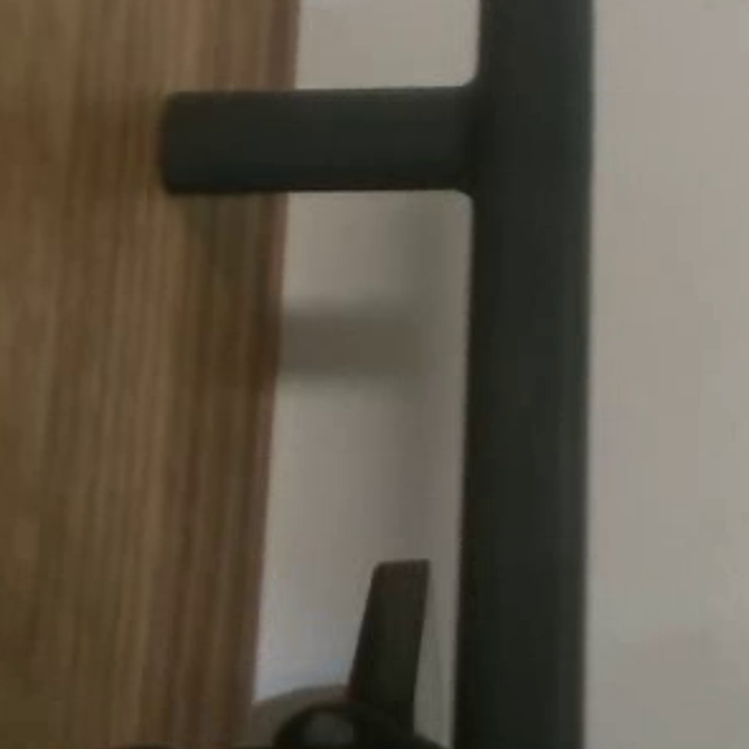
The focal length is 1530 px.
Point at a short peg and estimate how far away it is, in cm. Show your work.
Position in the image: (318, 138)
Opposite edges: (160, 145), (470, 137)
Size in the image = sqrt((470 - 160)^2 + (145 - 137)^2) = 310 px
True size ≈ 4.0 cm
Distance from the camera = focal length * true size / size in the image = 1530 * 4.0 / 310 = 19.7 cm
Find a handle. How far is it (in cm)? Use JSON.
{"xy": [529, 359], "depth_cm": 17.7}
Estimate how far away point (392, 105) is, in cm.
19.4
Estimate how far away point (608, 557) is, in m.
0.242
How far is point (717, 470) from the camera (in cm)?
24.4
